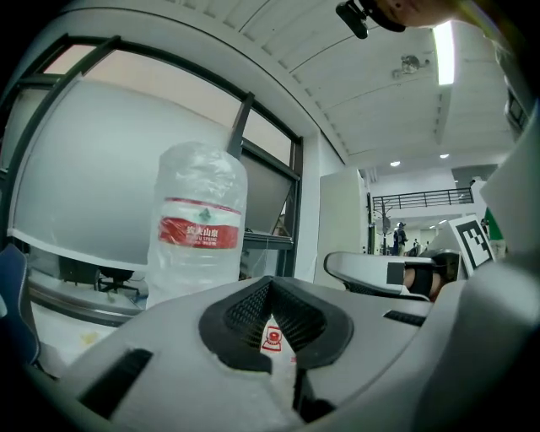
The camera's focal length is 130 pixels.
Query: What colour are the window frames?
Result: The window frames are dark, close to black.
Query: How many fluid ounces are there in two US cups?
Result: There are 16 US fluid ounces in two US cups.
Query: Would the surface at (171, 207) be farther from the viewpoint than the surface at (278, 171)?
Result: no
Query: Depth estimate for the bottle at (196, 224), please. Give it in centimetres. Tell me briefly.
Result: Depth: 24.4 centimetres.
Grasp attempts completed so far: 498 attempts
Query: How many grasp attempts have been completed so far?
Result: 498 attempts.
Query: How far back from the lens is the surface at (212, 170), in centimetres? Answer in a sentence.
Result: I'd estimate 27.0 centimetres.
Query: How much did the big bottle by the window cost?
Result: I can't tell the price of the bottle from the photo.
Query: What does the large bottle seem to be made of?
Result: It seems to be made of clear plastic.
